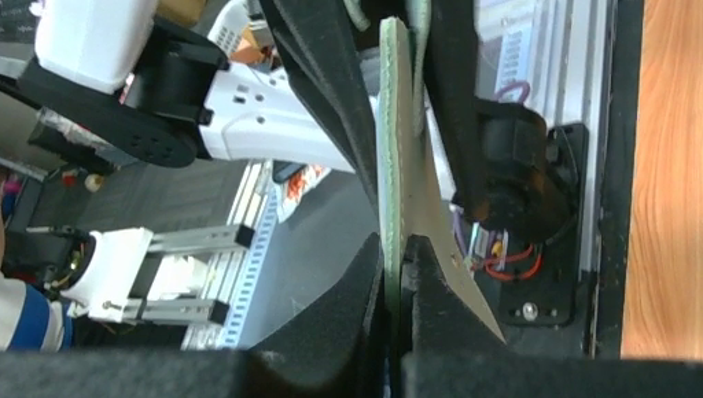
From the camera's point of view, is the spot at x=569, y=37 more than 40 in away? Write 1 for yes and 0 for no. 0
Estimate the distance that separates the spot at x=326, y=240 and the spot at x=168, y=210. Answer in a sentence. The vector from the spot at x=326, y=240 to the spot at x=168, y=210 has a length of 97.4 in.
how far apart the spot at x=481, y=390 and the spot at x=585, y=100
Answer in a sentence. The spot at x=481, y=390 and the spot at x=585, y=100 sit about 23.2 in from each other.
I need to know which is nearer the camera, the spot at x=349, y=85 or the spot at x=585, y=100. Answer in a sentence. Between the spot at x=585, y=100 and the spot at x=349, y=85, the nearer to the camera turns out to be the spot at x=349, y=85.
Seen from the camera, which is farther off, the spot at x=481, y=390 or the spot at x=168, y=210? Answer in a sentence. Comparing the spot at x=481, y=390 with the spot at x=168, y=210, the object at greater depth is the spot at x=168, y=210.
I'd like the distance from the camera to the spot at x=467, y=37. Answer in a sentence. In this image, the depth of the spot at x=467, y=37 is roughly 6.2 in.
